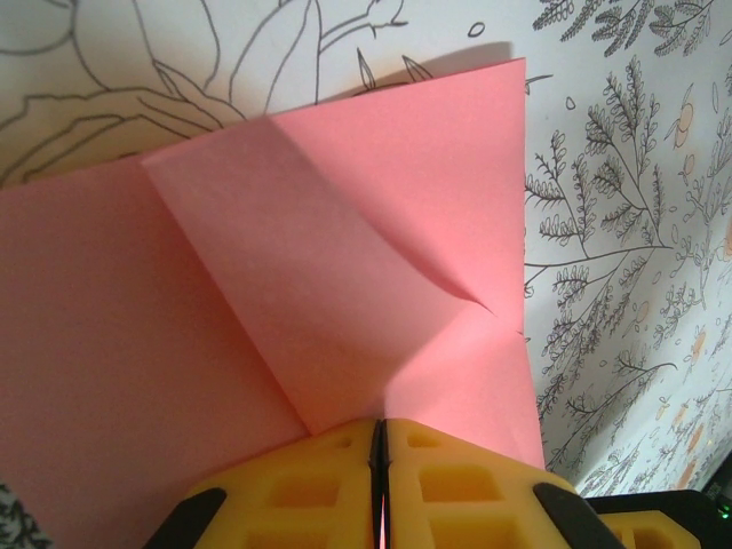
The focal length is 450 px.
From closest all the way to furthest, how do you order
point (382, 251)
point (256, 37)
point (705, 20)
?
point (256, 37) < point (382, 251) < point (705, 20)

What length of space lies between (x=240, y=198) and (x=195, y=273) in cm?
1.2

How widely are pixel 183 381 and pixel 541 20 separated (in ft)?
0.306

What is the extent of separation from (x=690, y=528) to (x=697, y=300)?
4.64 inches

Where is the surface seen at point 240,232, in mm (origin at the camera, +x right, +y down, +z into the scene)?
(-18, -6, 63)

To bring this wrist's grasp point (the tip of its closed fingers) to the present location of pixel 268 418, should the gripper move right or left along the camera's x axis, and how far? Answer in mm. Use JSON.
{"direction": "left", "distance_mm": 19}

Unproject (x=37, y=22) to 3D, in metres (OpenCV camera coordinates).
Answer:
(-0.033, -0.025, 0.044)

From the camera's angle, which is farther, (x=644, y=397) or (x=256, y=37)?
(x=644, y=397)

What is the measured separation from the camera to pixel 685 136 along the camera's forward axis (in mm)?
146

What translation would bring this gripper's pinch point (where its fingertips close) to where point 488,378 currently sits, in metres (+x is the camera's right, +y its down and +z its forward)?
(0.028, -0.009, 0.018)

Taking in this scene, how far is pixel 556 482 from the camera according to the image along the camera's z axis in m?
0.065

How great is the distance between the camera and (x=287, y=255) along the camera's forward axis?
69 mm

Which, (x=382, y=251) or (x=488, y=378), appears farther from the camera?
(x=488, y=378)

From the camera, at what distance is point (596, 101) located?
0.355 ft

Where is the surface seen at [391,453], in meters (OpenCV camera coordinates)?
(0.004, 0.030, 0.074)

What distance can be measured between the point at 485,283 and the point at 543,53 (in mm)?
50

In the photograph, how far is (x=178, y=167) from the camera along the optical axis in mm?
56

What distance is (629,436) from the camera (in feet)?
0.668

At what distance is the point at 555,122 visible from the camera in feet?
0.330

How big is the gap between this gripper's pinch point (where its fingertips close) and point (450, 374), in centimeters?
2.2

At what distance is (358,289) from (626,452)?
0.197 m

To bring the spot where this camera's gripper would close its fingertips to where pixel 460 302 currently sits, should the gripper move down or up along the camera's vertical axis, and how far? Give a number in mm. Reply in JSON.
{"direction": "up", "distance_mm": 28}

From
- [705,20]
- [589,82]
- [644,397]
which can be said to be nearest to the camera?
[589,82]

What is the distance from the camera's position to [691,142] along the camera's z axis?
0.150 meters

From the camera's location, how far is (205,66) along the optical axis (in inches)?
2.15

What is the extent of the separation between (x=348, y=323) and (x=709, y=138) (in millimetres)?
160

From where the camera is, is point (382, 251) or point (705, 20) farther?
point (705, 20)
